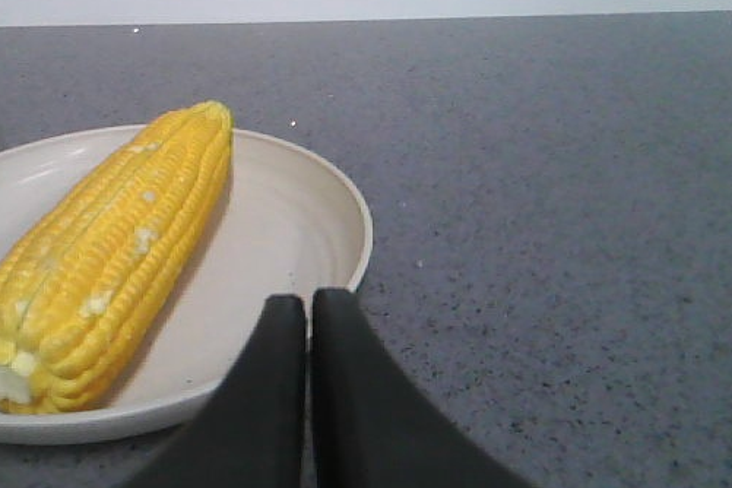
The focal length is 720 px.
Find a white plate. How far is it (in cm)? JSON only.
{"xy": [294, 225], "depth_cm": 30.7}
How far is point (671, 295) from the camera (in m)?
0.274
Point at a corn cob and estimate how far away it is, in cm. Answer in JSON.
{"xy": [50, 328], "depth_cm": 21.1}
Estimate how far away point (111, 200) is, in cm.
26.1
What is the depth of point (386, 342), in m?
0.248
